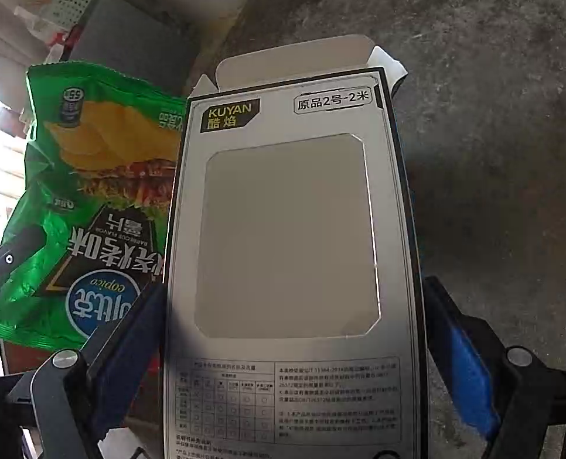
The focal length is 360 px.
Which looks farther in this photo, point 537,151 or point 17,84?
point 17,84

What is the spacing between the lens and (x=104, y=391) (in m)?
0.069

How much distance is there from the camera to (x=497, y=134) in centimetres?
45.9

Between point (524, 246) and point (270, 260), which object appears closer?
point (270, 260)

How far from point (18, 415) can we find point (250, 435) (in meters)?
0.059

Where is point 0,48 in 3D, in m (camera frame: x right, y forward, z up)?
(-1.015, 0.864, 0.603)

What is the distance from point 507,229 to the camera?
43.0 cm

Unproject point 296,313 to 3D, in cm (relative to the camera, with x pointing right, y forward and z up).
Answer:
(0.4, 9.4, -2.2)

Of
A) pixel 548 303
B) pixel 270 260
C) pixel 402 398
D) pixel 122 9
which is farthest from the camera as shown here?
pixel 122 9

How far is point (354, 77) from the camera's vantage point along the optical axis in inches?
4.45

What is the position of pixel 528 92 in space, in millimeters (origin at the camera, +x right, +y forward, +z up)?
(379, 430, 201)

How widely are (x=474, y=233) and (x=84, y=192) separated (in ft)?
1.555

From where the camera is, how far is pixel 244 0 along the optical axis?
1019mm

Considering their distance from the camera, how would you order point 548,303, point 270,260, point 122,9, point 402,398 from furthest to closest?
1. point 122,9
2. point 548,303
3. point 270,260
4. point 402,398

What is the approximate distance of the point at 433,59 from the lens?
549 millimetres

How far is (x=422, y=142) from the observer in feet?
1.774

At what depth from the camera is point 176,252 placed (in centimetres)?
11.1

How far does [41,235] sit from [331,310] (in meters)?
0.177

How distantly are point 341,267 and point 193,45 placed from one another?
1218 millimetres

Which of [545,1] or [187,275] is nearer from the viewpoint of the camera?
[187,275]

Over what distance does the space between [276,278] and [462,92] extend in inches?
21.80

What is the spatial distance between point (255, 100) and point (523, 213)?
1.486 ft

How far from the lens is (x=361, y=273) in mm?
93
